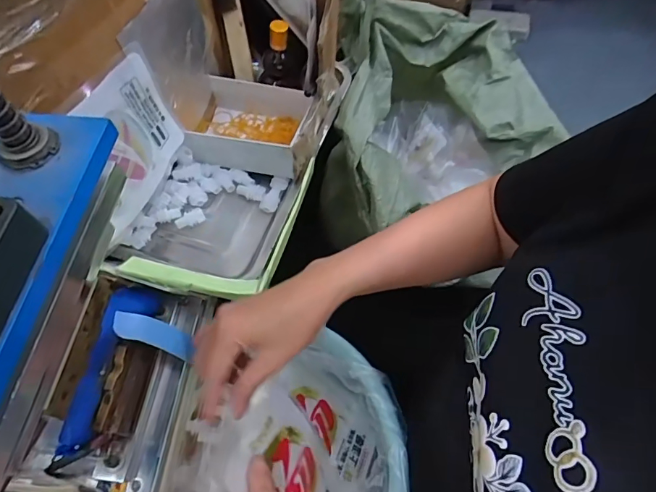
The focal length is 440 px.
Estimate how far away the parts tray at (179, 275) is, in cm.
47.3
